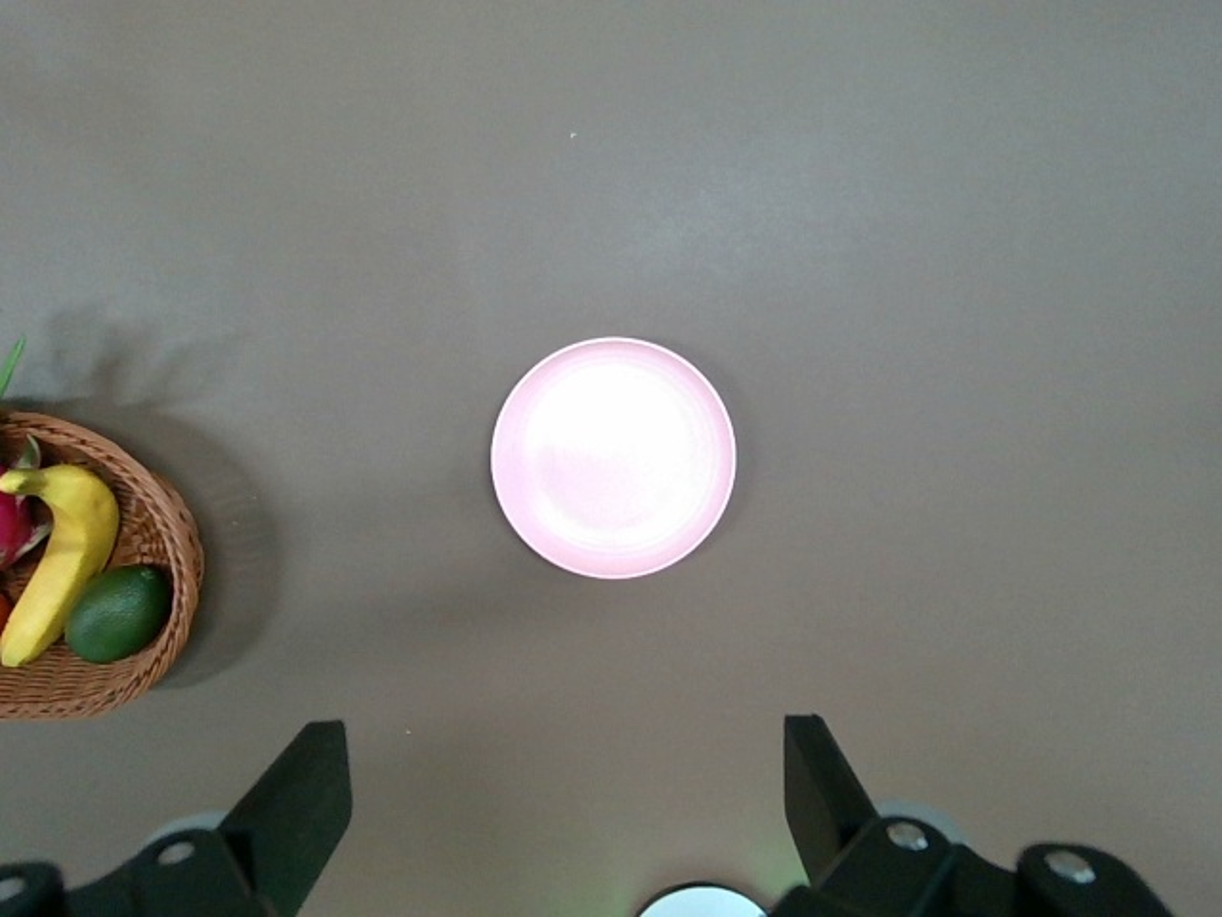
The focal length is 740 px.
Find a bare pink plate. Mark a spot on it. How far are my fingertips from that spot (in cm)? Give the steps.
Where the fingertips would meet: pixel (566, 730), depth ≈ 16.4 cm
Bare pink plate: pixel (613, 438), depth ≈ 61.1 cm
Forward = object depth - fingertip depth = 61.1 - 16.4 = 44.7 cm
Right of the fingertips ≈ 0.9 cm
Down from the fingertips ≈ -7.9 cm
Straight-line distance = √(forward² + right² + down²) = √(44.7² + 0.9² + (-7.9)²) = 45.4 cm
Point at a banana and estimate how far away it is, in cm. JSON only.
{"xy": [83, 505], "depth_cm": 54.8}
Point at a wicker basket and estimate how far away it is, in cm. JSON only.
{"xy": [62, 686], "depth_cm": 59.6}
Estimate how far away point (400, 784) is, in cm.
66.7
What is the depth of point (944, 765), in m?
0.672
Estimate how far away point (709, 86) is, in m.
0.570
